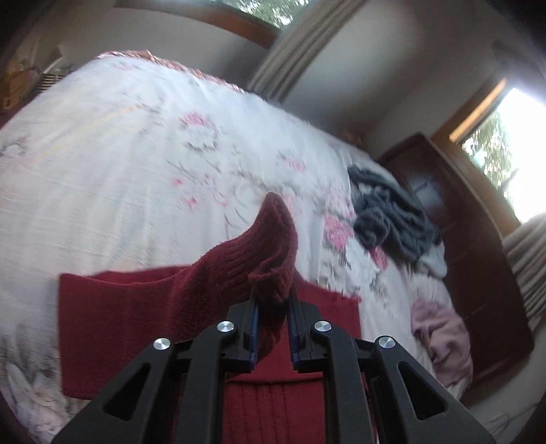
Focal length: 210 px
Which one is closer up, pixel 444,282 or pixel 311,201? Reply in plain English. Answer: From the camera's viewpoint, the closer of pixel 444,282 and pixel 311,201 is pixel 311,201.
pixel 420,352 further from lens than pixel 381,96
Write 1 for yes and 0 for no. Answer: 0
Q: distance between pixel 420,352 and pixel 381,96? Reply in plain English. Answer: Between pixel 420,352 and pixel 381,96, the distance is 198 centimetres.
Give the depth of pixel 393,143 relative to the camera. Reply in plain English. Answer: The distance between the camera and pixel 393,143 comes out to 149 centimetres.
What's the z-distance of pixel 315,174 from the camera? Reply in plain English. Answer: The estimated depth of pixel 315,174 from the camera is 80 centimetres.
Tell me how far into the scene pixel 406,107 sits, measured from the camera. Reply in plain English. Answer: In this image, the depth of pixel 406,107 is roughly 143 centimetres.
